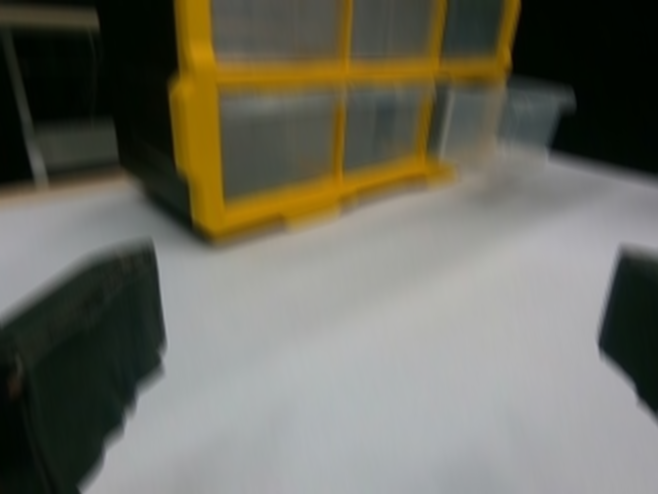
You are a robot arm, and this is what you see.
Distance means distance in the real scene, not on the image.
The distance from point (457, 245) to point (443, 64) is two hundred three millimetres.
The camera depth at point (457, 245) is three hundred fifty-three millimetres.
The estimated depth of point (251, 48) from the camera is three hundred millimetres.
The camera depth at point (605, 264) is three hundred forty millimetres.
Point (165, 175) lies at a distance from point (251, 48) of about one hundred twelve millimetres.
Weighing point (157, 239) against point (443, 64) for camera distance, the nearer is point (157, 239).
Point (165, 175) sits three hundred thirty-five millimetres from the camera.
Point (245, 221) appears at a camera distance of three hundred thirty-five millimetres.
